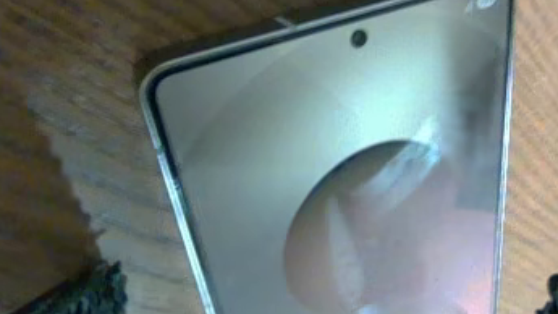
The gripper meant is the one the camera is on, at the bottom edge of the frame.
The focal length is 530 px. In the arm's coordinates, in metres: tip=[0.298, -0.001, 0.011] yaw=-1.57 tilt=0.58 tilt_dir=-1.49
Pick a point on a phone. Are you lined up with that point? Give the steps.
Phone: pixel (329, 122)
Where the gripper would land: (291, 252)
Offset right in the picture ≈ 0.009 m
Offset up in the picture ≈ 0.028 m
Picture right, in the arm's axes = (cos(yaw), sin(yaw)) = (cos(-1.57), sin(-1.57)) = (0.001, -1.000)
Picture up, in the arm's axes = (-sin(yaw), cos(yaw)) = (1.000, 0.001)
Move = offset right * picture right + offset up * picture up = 0.009 * (0.001, -1.000) + 0.028 * (1.000, 0.001) = (0.028, -0.009) m
New position = tip + move = (0.298, -0.001) + (0.028, -0.009) = (0.326, -0.010) m
Length of the move = sqrt(0.028^2 + (-0.009)^2) = 0.029 m
Lined up (within 0.02 m)? 0.029 >= 0.02, so no
